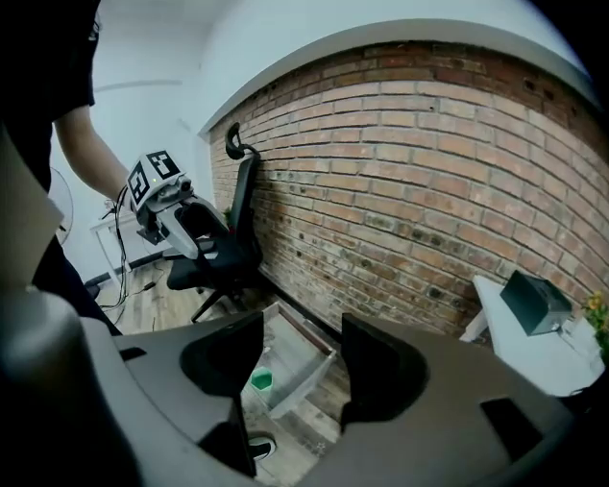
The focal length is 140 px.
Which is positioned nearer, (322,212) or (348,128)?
(348,128)

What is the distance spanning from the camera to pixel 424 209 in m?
0.373

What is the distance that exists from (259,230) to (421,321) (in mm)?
1090

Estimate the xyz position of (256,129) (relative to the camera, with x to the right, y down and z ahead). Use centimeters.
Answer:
(-30.1, -72.3, 75.9)

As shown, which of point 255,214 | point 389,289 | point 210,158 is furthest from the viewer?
point 210,158

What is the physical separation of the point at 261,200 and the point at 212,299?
0.788 meters

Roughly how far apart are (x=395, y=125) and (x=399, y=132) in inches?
1.05

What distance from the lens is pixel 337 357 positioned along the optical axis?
2.431 ft

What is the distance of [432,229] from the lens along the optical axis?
37.0 centimetres

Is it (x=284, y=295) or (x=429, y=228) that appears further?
(x=284, y=295)

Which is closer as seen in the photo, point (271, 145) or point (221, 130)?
point (271, 145)

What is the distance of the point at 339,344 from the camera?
82.2 cm

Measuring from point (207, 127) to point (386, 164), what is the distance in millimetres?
1710

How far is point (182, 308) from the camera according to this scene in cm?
92.4

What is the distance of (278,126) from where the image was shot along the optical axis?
0.647 m

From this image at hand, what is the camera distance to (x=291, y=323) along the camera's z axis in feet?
1.934

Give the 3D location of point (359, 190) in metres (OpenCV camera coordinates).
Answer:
(0.202, -0.194, 0.499)

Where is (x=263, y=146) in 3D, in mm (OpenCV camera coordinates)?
(-246, -585, 767)

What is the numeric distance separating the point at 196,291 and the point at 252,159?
122.3 cm

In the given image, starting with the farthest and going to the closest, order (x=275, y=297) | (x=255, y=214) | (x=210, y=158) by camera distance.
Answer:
(x=210, y=158), (x=275, y=297), (x=255, y=214)

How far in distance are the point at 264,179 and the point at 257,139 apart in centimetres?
26.5

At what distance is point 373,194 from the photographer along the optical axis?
473 mm

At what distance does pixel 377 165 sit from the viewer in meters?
0.427
